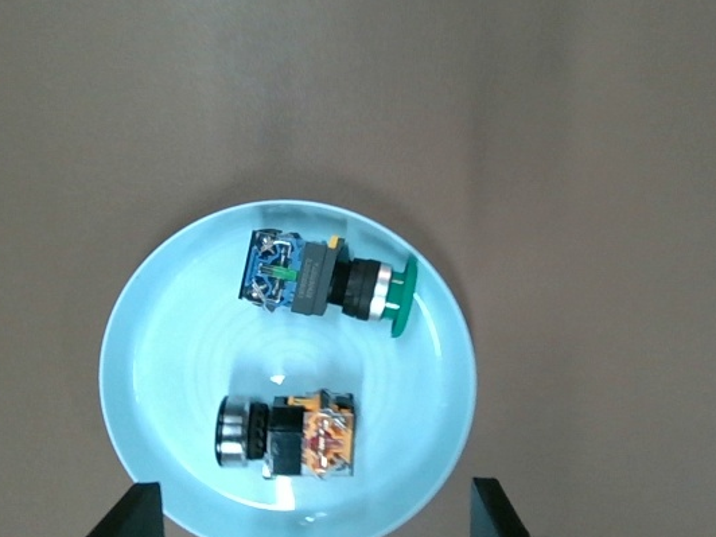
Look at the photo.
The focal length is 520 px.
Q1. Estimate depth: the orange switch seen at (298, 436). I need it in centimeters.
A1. About 24.5 cm from the camera.

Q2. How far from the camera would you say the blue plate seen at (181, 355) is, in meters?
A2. Maybe 0.268 m.

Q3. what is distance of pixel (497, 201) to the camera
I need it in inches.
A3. Roughly 10.4 in.

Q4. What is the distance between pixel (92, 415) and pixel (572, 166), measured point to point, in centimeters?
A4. Around 28.1 cm.

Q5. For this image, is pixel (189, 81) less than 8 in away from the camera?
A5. no

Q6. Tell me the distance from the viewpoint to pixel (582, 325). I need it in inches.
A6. The camera is 10.7 in from pixel (582, 325).

